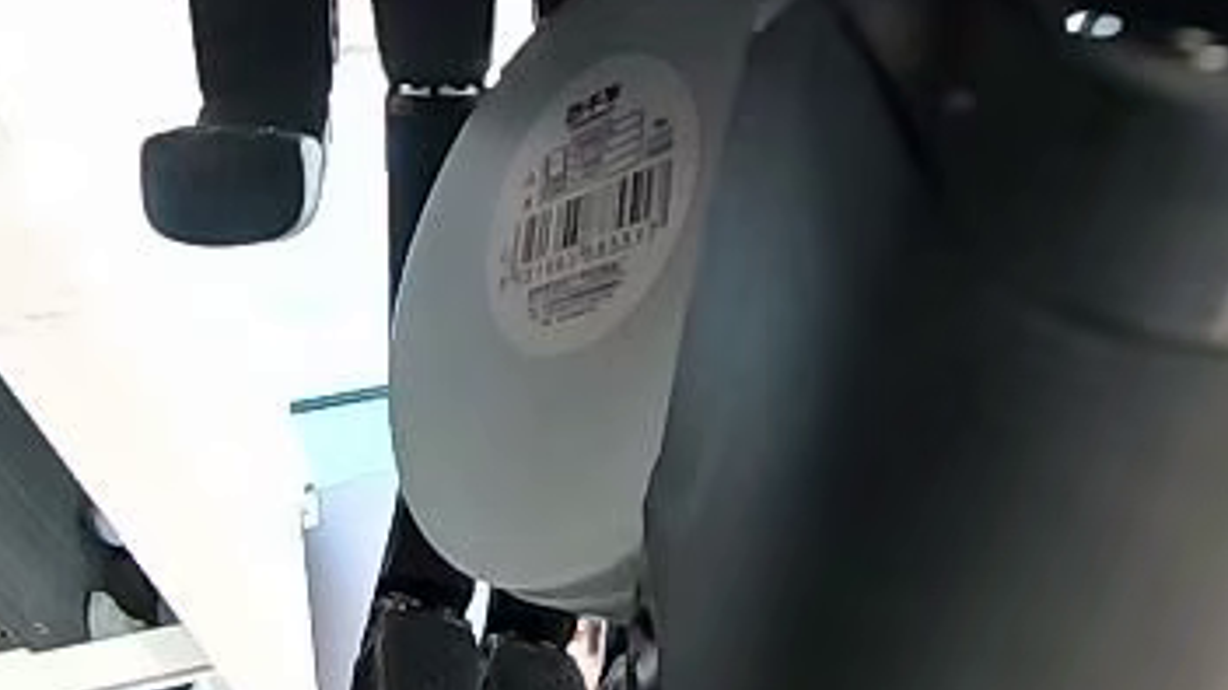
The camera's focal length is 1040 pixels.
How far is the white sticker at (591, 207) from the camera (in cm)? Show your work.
True span ≈ 2.8 cm
Edge pixels: (528, 351), (657, 60)
Span in pixels = √((657 - 528)² + (351 - 60)²) = 318 px
Distance from the camera = focal length × true span / span in pixels = 1040 × 2.8 / 318 = 9.2 cm
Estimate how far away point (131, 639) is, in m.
0.615
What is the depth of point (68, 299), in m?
0.309
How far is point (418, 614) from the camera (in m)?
0.148
